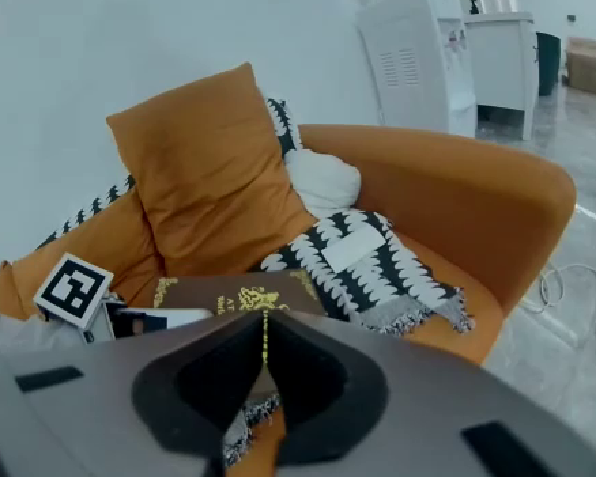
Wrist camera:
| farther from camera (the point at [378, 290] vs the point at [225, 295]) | point at [378, 290] |
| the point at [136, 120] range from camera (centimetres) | 32.2 |
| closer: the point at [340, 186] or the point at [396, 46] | point at [340, 186] |
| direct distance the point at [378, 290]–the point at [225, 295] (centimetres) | 22.8 |
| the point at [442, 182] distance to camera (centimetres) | 27.2 |
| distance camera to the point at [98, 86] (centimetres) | 29.1 |
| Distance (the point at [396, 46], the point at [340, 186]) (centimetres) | 58.8 |
